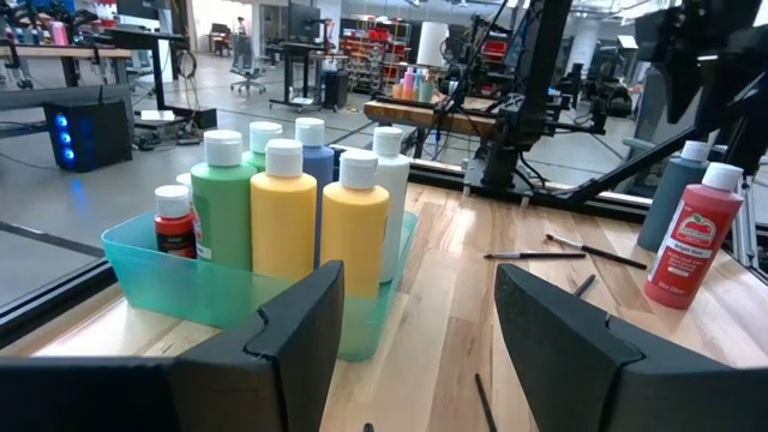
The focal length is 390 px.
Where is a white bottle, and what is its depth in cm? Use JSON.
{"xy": [393, 168], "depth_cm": 37.5}
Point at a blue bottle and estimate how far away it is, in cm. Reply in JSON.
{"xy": [310, 126], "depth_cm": 34.3}
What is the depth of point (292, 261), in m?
0.308
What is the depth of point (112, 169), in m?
2.924
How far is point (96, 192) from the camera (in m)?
2.528
